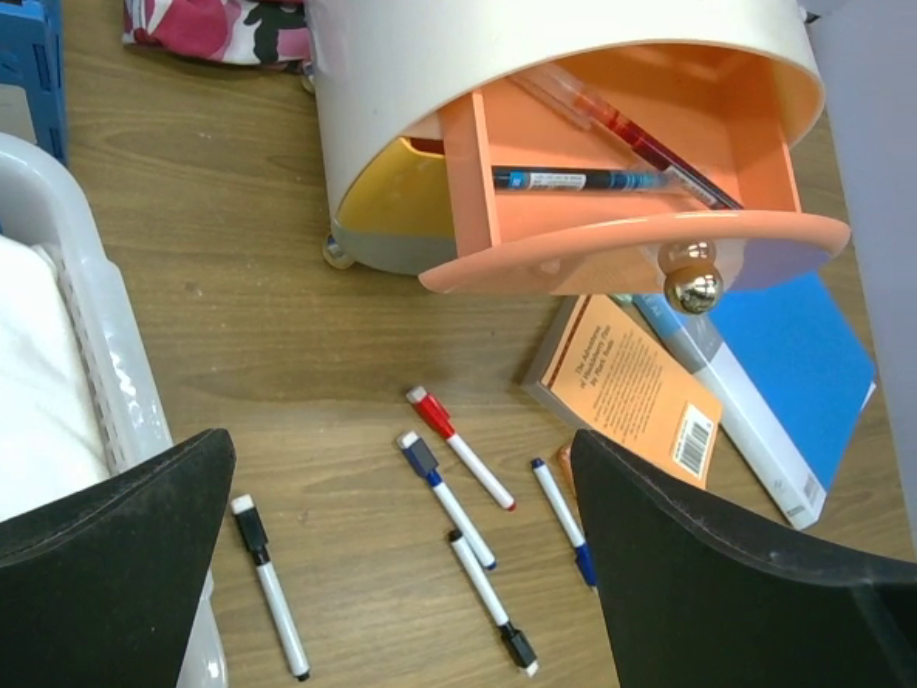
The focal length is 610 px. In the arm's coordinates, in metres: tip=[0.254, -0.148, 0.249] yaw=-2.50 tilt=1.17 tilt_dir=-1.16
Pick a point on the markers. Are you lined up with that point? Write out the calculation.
Markers: pixel (458, 514)
Going straight down, the gripper lands at: (229, 485)
Offset right in the image ≈ 0.149 m
Offset up in the image ≈ -0.016 m
Image right, in the arm's axes = (cos(yaw), sin(yaw)) = (cos(-2.50), sin(-2.50)) = (-0.801, -0.598)
Image up, in the arm's axes = (-sin(yaw), cos(yaw)) = (0.598, -0.801)
Move = offset right × image right + offset up × image up = 0.149 × (-0.801, -0.598) + (-0.016) × (0.598, -0.801) = (-0.129, -0.076) m
Goal = tip + move = (0.254, -0.148) + (-0.129, -0.076) = (0.125, -0.224) m
Distance to move = √((-0.129)² + (-0.076)²) = 0.150 m
Lined up (within 0.02 m)? 0.150 ≥ 0.02, so no
